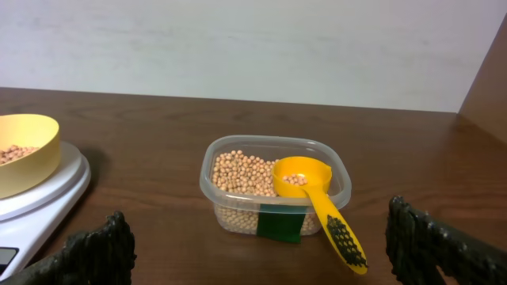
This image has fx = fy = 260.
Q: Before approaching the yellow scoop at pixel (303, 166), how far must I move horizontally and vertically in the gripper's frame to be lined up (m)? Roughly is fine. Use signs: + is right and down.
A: [0.06, 0.08]
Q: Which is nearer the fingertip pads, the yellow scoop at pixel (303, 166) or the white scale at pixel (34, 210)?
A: yellow scoop
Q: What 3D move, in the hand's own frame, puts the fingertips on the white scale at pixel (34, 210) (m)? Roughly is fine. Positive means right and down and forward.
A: [-0.23, 0.11, 0.14]
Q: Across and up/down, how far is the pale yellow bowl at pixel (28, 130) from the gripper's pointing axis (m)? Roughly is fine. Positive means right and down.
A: [-0.28, 0.05]
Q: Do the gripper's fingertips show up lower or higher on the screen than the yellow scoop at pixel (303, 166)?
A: lower
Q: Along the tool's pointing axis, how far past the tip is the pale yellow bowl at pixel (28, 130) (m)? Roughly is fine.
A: 0.22
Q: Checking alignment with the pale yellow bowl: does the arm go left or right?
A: left
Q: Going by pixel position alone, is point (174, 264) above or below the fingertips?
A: below
